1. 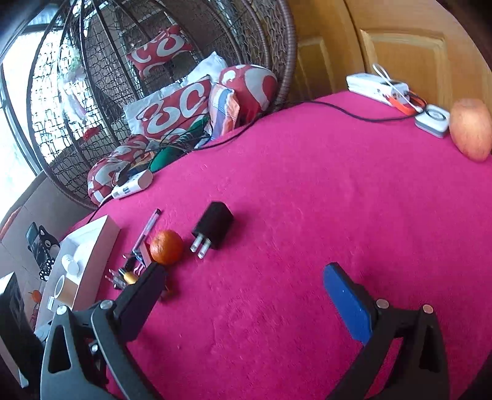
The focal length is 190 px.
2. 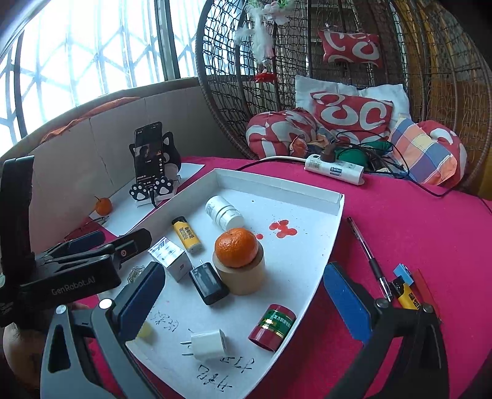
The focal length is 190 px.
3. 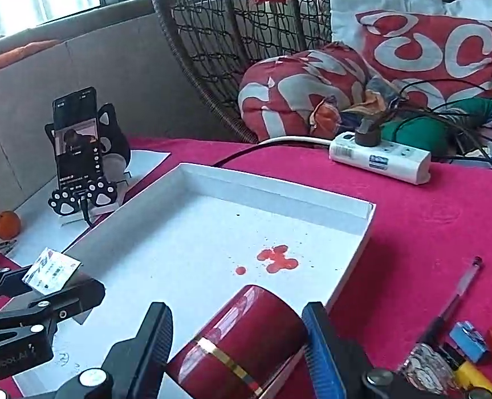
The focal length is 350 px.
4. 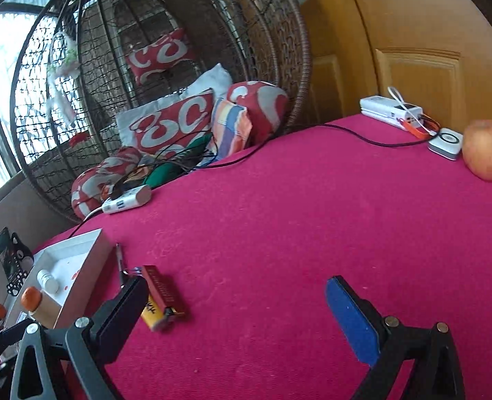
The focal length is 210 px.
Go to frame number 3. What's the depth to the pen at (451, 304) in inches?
9.2

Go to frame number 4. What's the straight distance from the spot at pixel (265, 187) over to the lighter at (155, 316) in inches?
8.6

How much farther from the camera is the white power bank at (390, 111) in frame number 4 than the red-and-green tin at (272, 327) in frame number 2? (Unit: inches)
7.2

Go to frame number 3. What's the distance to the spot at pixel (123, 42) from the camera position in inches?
26.1

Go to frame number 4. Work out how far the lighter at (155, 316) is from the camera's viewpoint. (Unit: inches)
6.4

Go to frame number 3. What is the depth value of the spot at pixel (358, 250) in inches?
10.7

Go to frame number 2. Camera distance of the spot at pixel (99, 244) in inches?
7.1

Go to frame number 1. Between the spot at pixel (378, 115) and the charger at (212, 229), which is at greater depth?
spot at pixel (378, 115)

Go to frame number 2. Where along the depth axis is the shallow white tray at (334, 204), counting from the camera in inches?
10.4

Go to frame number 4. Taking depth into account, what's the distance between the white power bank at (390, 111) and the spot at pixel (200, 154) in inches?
21.5

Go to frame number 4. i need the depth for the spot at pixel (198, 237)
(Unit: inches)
10.2

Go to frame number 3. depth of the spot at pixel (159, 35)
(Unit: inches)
29.5

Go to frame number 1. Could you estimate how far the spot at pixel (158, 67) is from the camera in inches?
27.6

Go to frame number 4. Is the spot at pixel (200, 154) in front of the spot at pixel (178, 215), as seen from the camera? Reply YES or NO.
NO

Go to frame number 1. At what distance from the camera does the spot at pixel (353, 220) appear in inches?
5.8

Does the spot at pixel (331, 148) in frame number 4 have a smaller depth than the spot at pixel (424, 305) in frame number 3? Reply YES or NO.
NO

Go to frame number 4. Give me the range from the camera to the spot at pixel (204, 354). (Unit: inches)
5.3

